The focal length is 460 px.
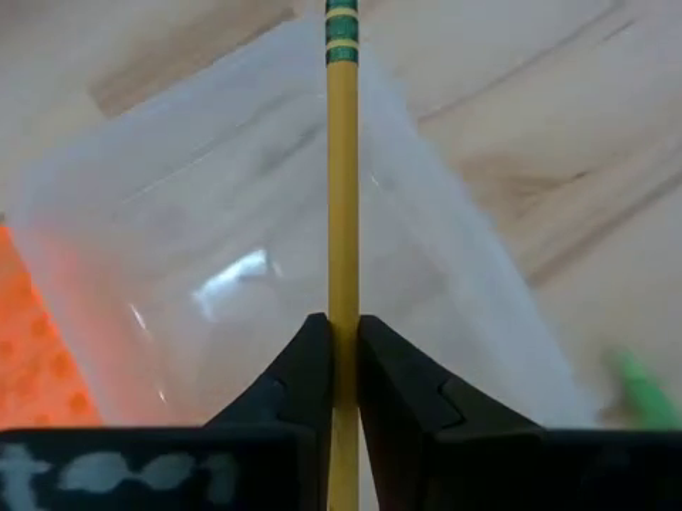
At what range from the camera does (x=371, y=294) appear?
0.571 feet

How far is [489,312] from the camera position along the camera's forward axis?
0.573 feet

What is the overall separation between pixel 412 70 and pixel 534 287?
0.315ft

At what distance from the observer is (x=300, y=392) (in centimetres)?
6.8

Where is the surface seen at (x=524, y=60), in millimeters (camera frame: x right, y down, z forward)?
(71, -76, 184)

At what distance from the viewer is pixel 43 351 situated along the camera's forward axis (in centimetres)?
17.3

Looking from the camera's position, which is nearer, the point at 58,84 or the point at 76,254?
the point at 76,254

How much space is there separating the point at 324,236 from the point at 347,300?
8.0 centimetres

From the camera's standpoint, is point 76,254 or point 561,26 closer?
point 76,254

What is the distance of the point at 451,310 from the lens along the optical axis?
0.173 metres

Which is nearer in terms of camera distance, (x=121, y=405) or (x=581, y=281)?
(x=121, y=405)

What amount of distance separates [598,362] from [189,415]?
0.153 metres

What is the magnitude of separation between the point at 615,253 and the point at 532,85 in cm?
7.1

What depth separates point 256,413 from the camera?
0.062 meters

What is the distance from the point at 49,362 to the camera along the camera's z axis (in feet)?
0.567

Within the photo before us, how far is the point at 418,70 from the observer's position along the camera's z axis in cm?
18.4

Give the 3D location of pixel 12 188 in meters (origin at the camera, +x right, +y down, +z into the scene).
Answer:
(-0.138, -0.028, 0.182)
